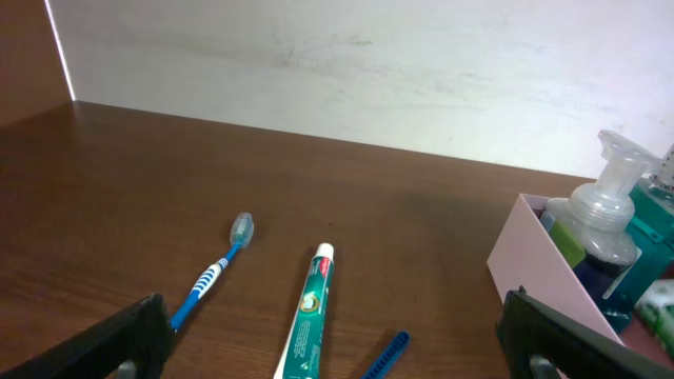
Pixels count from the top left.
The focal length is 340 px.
Horizontal alignment with the toothbrush at (242, 227) requires moving which way, left or right? -> left
Tell me the up/down offset of the teal Colgate toothpaste tube relative to the end effector's line of sight in the wrist image. -> down 14.4 cm
The green packet: nearer than 20 cm to the end effector's fingertips? Reply YES or NO. -> NO
How far must you still advance to be level with the toothbrush at (242, 227)? -> 22.6 cm
Is the teal Colgate toothpaste tube located at the right of the gripper, in this picture? Reply YES or NO. -> NO
Would the gripper still be short of the teal Colgate toothpaste tube after advancing 20 cm in the direction it points? Reply YES or NO. -> NO
